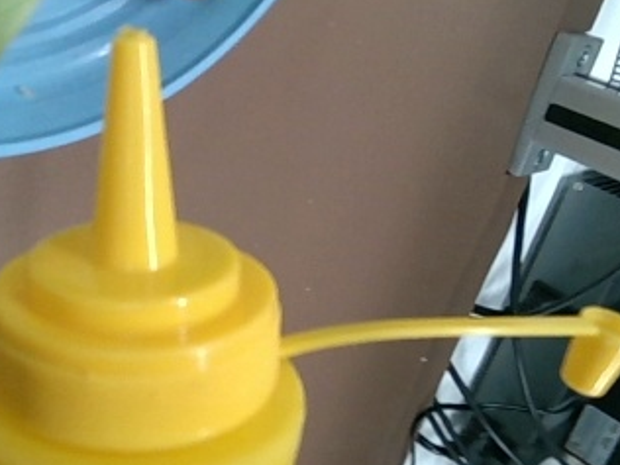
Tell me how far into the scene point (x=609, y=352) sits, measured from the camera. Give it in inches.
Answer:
7.9in
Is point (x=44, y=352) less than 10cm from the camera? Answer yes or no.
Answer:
yes
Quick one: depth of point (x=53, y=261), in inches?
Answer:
3.5in
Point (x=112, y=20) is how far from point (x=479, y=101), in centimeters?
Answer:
24.2cm
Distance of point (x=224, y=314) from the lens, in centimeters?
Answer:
9.0cm
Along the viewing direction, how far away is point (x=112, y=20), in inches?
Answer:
7.5in
